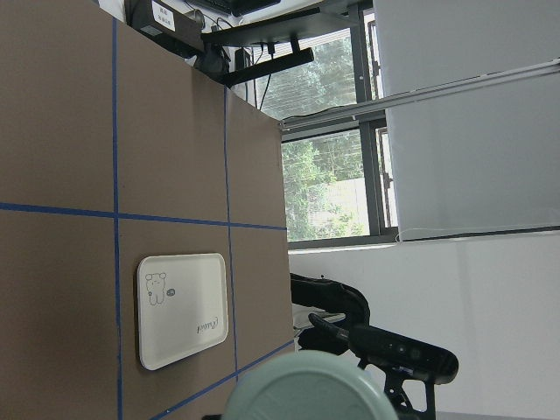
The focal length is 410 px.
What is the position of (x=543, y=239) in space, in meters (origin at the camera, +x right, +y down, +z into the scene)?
(1.256, 0.131, 1.928)

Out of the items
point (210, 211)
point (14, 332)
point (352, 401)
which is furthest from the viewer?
point (210, 211)

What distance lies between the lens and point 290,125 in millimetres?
1581

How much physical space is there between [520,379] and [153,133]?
6.605 ft

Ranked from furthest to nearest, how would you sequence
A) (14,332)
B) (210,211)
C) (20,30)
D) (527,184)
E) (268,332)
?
(527,184), (268,332), (210,211), (20,30), (14,332)

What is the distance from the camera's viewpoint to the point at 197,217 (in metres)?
0.99

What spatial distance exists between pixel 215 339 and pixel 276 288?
37.3cm

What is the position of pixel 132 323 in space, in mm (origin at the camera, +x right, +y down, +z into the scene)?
(-279, 211, 769)

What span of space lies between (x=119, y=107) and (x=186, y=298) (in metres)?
0.43

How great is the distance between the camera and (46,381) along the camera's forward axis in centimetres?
60.8

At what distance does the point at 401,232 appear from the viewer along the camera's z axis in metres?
2.33

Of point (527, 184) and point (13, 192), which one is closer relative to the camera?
point (13, 192)

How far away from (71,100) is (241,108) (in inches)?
23.89

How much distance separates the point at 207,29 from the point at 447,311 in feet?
5.69

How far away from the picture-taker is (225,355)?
1.04m

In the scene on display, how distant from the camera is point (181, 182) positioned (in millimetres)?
943

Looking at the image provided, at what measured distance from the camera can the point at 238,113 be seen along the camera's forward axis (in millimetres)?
1219

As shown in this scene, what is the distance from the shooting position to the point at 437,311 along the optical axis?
2.10 m

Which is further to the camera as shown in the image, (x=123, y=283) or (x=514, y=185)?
(x=514, y=185)

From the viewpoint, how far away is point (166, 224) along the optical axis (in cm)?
88.3

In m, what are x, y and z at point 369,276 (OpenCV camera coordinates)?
(0.501, 0.360, 2.270)

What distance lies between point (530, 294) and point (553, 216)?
1.368ft
